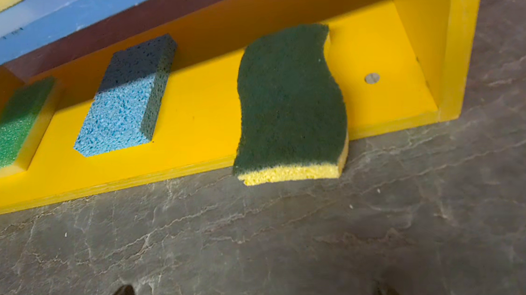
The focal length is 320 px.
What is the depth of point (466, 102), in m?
0.194
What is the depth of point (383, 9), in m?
0.248
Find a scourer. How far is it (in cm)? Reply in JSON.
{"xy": [293, 145], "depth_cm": 18.7}
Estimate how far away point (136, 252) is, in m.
0.231
